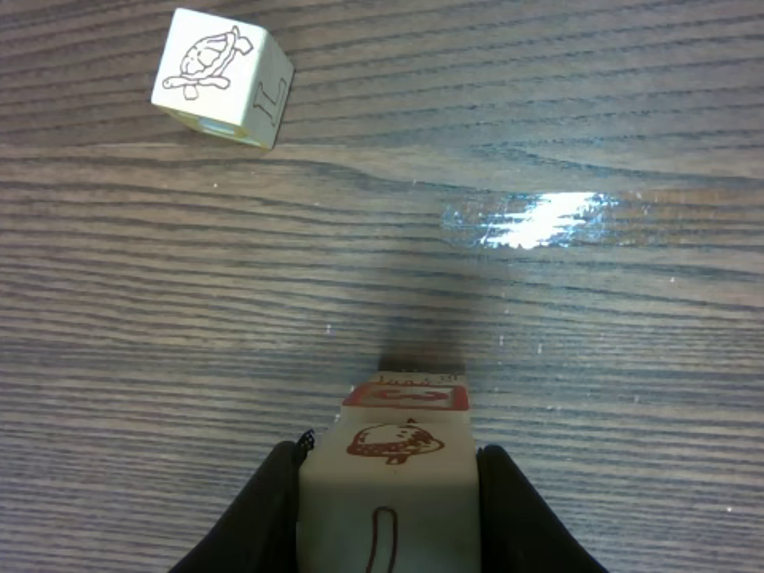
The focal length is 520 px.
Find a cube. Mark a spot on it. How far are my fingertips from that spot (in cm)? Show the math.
Where the fingertips would meet: at (406, 474), depth ≈ 9.5 cm
Cube: at (223, 81), depth ≈ 15.4 cm
Ahead = object depth - fingertip depth = 15.4 - 9.5 = 5.9 cm
Right of the fingertips ≈ -5.5 cm
Down from the fingertips ≈ -9.6 cm
Distance = sqrt(ahead^2 + right^2 + down^2) = sqrt(5.9^2 + (-5.5)^2 + (-9.6)^2) = 12.5 cm
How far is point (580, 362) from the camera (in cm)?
17.2
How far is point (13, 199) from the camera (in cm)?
19.1
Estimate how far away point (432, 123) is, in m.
0.178
